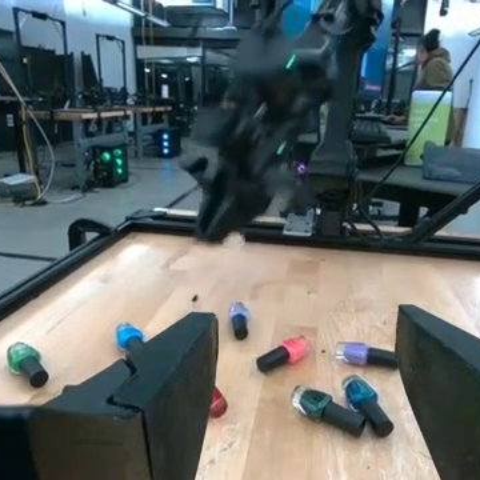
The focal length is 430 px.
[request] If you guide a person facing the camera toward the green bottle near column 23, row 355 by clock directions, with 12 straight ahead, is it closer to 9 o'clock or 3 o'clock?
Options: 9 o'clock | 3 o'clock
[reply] 3 o'clock
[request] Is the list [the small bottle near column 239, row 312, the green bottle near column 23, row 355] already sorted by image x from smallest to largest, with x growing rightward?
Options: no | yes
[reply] no
